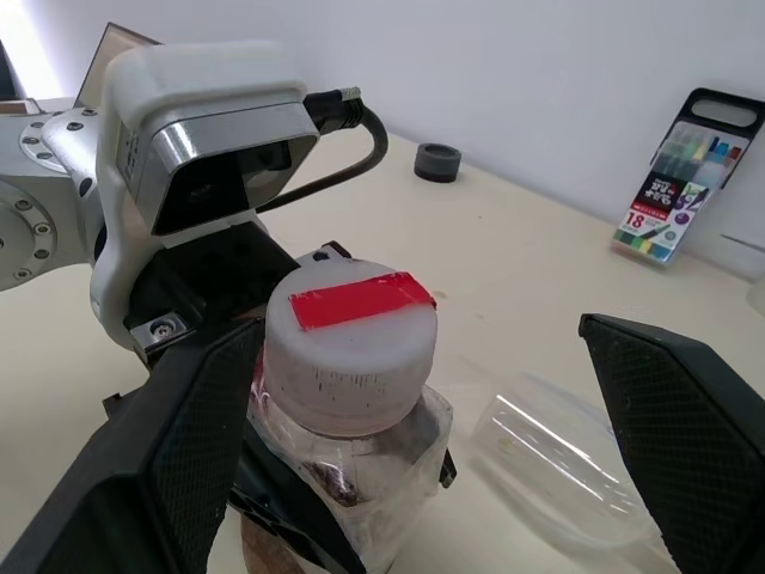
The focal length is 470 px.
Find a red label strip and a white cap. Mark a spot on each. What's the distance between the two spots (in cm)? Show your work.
Red label strip: at (323, 307), depth ≈ 10.6 cm
White cap: at (347, 379), depth ≈ 9.8 cm
Offset in the image plane ≈ 1.6 cm
Depth offset = 10.6 − 9.8 = 0.8 cm
Straight-line distance = √(offset in the image plane² + depth offset²) = √(1.6² + 0.8²) = 1.8 cm
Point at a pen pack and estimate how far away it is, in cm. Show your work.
Pixel: (705, 144)
Edges: (638, 256), (734, 96)
Size in pixels = √((734 − 638)² + (256 − 96)²) = 187 px
Real size ≈ 20.4 cm
Depth = focal length × real size ÷ size in pixels = 470 × 20.4 ÷ 187 = 51.3 cm
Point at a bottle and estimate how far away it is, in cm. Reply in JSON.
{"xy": [343, 407], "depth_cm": 10.3}
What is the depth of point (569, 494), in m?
0.261
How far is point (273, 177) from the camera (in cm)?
13.8
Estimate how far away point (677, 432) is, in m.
0.072
